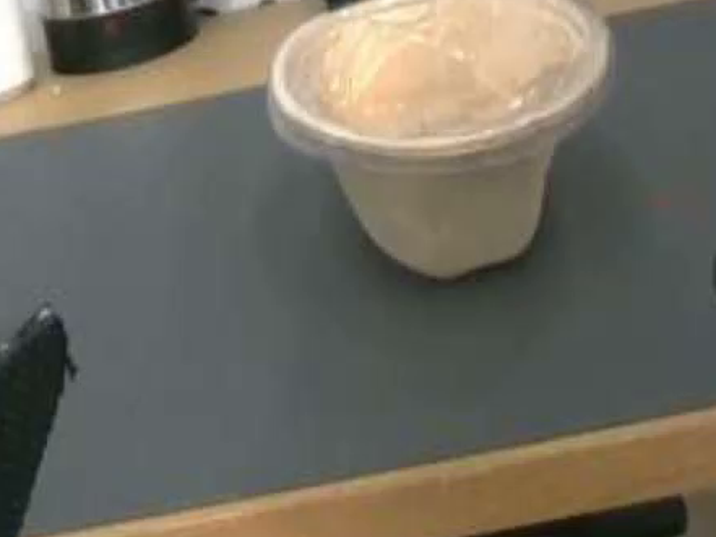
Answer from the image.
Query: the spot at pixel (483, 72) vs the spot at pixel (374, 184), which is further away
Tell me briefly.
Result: The spot at pixel (483, 72) sits farther back.
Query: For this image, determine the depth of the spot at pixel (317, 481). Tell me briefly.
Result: Its depth is about 9.6 inches.
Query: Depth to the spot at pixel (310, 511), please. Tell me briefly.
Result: About 9.5 inches from the camera.
